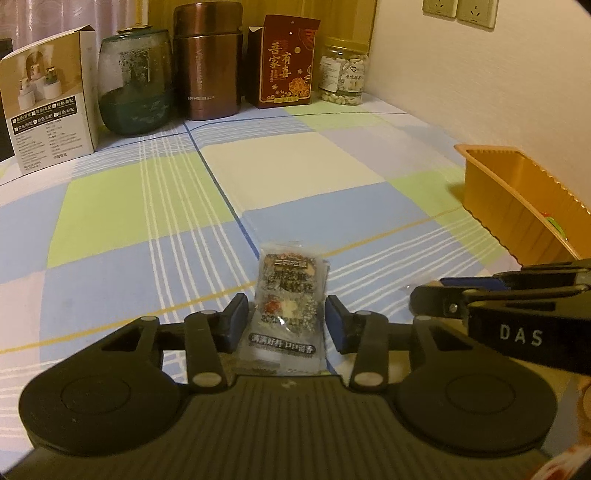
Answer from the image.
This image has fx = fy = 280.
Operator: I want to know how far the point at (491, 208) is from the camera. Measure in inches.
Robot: I'd estimate 9.0 inches.
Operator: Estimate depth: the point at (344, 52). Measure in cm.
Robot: About 44.1 centimeters.
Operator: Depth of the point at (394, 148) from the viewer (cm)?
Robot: 37.3 centimeters or so.
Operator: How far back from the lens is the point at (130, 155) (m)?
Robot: The depth is 0.306 meters.
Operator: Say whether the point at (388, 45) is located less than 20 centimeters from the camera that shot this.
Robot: no
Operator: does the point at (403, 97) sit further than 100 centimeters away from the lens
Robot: no
